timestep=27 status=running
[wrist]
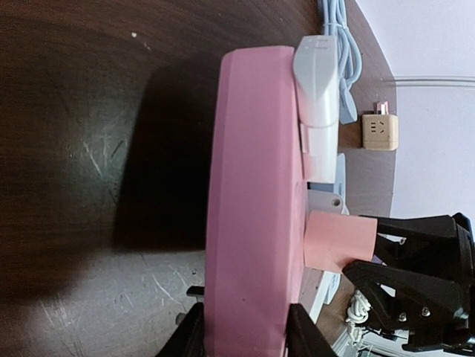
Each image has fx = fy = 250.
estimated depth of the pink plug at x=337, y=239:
13 cm
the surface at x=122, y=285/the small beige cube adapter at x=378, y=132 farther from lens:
the small beige cube adapter at x=378, y=132
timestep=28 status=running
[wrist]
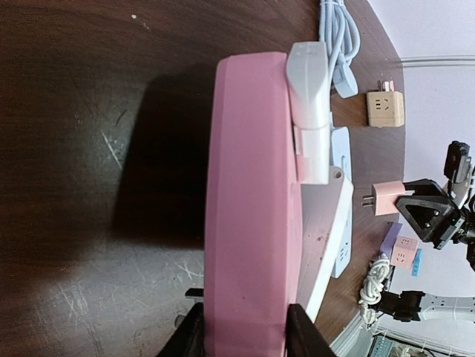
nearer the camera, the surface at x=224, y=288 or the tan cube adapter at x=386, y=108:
the surface at x=224, y=288
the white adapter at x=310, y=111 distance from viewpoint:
9 cm
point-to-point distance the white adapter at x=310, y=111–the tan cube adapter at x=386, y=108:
34 cm
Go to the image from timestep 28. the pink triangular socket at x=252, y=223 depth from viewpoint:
8 cm
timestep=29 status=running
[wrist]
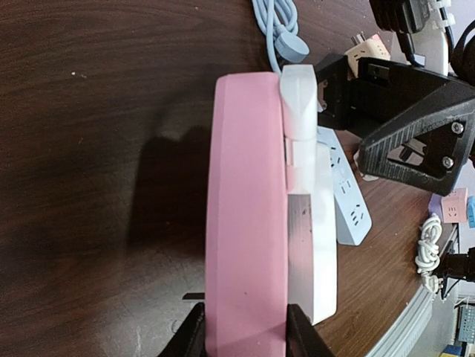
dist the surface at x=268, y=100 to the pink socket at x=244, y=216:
5 cm
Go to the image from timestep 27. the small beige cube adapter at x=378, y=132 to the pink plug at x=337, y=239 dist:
30 cm
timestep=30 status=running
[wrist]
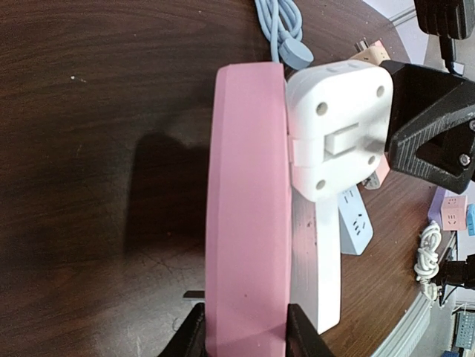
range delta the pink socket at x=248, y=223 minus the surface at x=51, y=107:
-5 cm
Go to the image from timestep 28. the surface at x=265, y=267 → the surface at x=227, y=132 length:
5 cm
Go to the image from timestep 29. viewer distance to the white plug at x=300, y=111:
10 cm
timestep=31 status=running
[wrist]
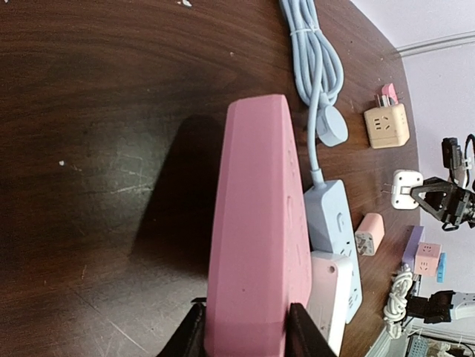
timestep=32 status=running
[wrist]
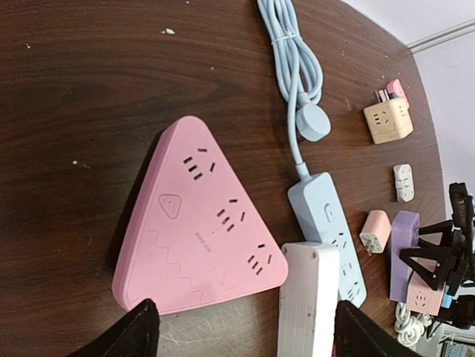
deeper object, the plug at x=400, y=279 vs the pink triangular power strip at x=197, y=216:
the plug
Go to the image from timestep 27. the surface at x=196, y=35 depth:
13 cm
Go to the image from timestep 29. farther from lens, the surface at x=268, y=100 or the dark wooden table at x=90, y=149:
the dark wooden table at x=90, y=149
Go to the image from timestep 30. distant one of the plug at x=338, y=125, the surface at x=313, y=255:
the surface at x=313, y=255
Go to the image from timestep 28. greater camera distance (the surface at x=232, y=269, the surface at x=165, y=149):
the surface at x=165, y=149
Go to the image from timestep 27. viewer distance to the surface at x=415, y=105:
70 cm
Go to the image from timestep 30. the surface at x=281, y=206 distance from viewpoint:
8 cm
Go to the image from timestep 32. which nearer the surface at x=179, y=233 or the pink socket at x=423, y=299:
the surface at x=179, y=233
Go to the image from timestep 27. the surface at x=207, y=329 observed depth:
8 cm
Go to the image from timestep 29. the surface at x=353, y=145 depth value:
31 cm
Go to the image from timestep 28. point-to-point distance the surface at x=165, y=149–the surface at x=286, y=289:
10 cm
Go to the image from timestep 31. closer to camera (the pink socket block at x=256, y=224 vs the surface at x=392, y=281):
the pink socket block at x=256, y=224
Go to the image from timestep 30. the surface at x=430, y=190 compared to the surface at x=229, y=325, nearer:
the surface at x=229, y=325
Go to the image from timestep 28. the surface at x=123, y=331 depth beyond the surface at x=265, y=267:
5 cm
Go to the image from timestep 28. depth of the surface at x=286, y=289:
8 cm
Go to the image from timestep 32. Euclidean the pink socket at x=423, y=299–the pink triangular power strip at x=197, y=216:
36 cm
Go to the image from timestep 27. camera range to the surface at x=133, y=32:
10 cm
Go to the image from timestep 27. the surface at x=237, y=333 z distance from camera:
7 cm
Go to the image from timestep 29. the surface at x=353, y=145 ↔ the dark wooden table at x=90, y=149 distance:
30 cm
